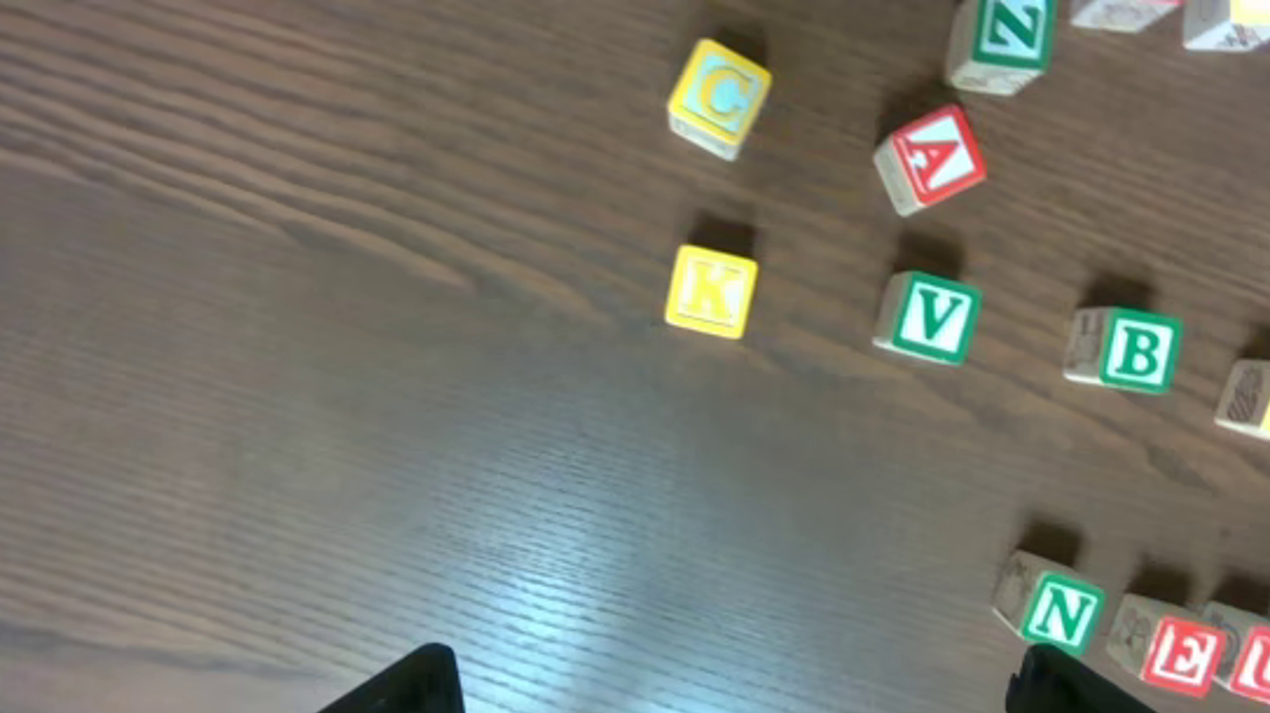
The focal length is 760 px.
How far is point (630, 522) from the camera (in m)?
0.33
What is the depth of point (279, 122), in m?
0.30
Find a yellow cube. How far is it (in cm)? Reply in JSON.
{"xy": [721, 90], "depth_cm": 27.9}
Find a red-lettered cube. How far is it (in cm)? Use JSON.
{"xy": [929, 164], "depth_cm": 28.5}
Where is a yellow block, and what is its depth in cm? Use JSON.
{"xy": [712, 291], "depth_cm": 28.8}
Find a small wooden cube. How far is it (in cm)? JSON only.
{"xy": [1013, 61], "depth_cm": 28.2}
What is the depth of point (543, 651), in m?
0.33
